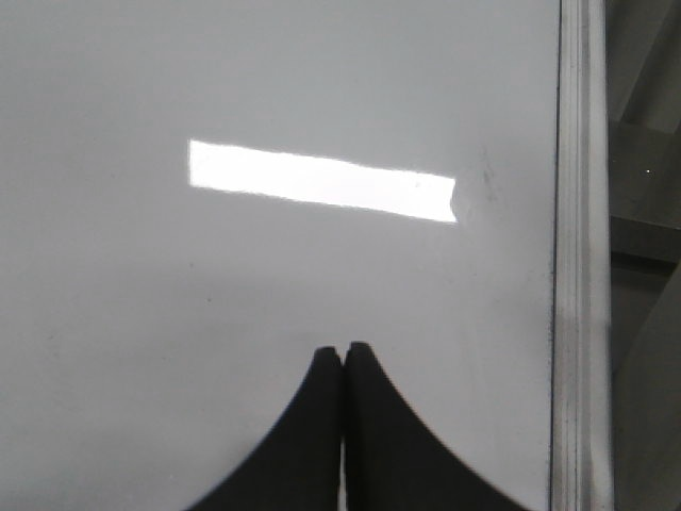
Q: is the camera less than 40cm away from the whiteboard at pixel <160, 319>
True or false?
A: True.
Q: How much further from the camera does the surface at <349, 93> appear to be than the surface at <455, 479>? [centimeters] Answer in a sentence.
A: Taking the surface at <455, 479> as the reference, the surface at <349, 93> is farther away by 12.9cm.
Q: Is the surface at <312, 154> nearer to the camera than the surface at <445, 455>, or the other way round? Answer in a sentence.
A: Of the surface at <445, 455> and the surface at <312, 154>, the shallower in depth is the surface at <445, 455>.
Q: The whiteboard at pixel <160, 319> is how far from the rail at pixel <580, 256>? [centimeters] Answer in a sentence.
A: Between the rail at pixel <580, 256> and the whiteboard at pixel <160, 319>, the distance is 14.4cm.
